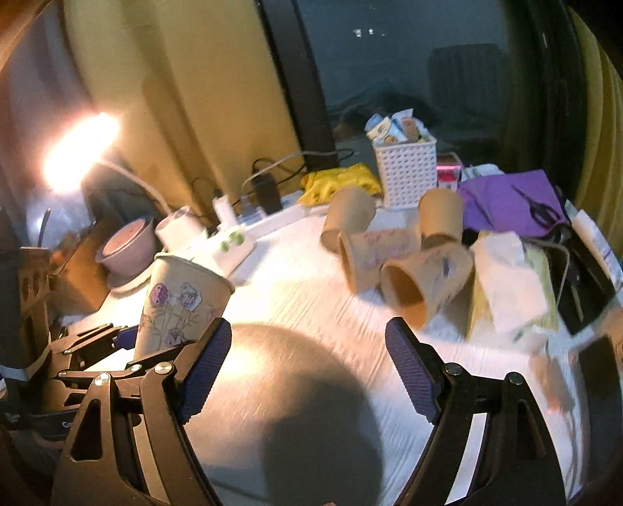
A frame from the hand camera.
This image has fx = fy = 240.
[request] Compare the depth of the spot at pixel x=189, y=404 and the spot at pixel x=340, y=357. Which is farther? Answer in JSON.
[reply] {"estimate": "spot at pixel x=340, y=357"}
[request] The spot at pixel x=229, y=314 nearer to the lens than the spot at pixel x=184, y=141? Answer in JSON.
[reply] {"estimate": true}
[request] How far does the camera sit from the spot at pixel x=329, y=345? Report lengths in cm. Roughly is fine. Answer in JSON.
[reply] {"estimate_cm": 23}
